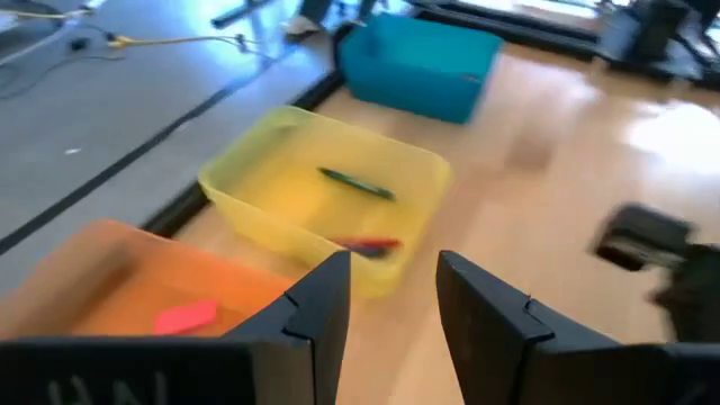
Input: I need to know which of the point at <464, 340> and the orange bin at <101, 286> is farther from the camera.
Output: The orange bin at <101, 286> is deeper.
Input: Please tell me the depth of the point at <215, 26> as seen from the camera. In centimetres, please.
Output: I'd estimate 267.4 centimetres.
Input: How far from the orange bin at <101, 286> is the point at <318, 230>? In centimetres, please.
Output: About 18.7 centimetres.
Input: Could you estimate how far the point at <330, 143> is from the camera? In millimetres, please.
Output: Around 377 millimetres.
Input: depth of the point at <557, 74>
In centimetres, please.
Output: Its depth is about 54.7 centimetres.
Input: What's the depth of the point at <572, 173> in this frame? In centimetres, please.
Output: 40.8 centimetres from the camera.
